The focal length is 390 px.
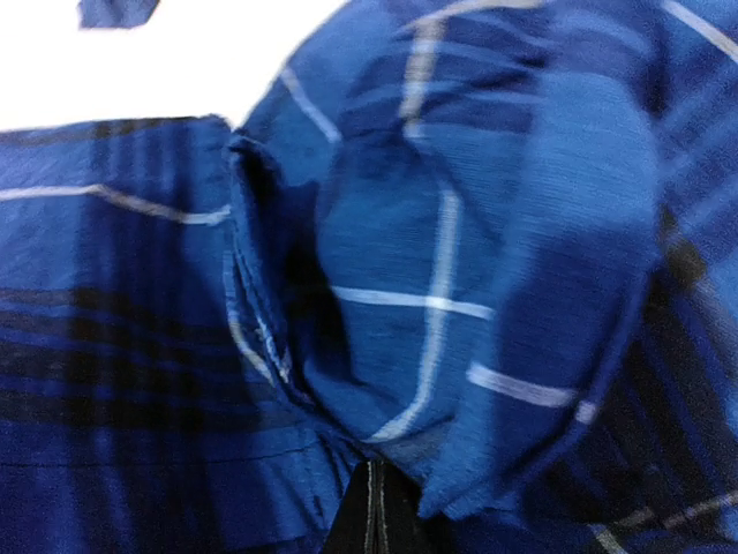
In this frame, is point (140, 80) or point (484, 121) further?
point (140, 80)

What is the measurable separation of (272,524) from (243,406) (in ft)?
0.13

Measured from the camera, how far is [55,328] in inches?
3.74

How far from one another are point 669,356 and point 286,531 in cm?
11.3

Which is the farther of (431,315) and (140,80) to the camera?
(140,80)

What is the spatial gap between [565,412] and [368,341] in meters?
0.05

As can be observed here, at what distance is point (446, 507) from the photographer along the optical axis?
7.2 centimetres

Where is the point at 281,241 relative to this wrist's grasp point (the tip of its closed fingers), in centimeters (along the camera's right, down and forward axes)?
(-2.8, -6.3, 2.3)

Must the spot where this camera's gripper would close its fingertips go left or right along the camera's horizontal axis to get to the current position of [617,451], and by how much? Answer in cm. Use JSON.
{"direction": "right", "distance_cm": 5.6}

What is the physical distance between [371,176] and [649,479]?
0.348 ft

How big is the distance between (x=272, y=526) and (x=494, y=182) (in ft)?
0.38

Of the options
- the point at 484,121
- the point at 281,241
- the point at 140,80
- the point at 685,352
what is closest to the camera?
the point at 685,352

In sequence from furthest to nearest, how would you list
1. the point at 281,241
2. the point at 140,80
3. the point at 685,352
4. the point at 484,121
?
the point at 140,80
the point at 281,241
the point at 484,121
the point at 685,352

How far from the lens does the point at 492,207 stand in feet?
0.30

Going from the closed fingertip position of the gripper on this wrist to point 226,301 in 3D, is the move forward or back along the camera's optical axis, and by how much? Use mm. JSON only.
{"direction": "forward", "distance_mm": 35}

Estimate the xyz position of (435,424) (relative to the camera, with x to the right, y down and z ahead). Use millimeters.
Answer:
(15, 35, 87)

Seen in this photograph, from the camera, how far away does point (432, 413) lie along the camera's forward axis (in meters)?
0.09

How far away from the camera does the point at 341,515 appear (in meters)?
0.07

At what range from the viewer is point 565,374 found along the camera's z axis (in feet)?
0.24

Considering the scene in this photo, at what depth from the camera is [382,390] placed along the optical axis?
0.10m

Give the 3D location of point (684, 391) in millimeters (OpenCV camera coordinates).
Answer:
(72, 27, 68)

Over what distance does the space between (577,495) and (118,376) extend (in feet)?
0.43

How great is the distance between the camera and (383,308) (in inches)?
3.87

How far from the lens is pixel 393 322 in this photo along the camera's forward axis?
0.10m

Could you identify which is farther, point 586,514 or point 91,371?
point 91,371

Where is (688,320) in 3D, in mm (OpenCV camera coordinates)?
(73, 10, 70)

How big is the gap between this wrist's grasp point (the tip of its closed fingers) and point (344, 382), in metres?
0.03
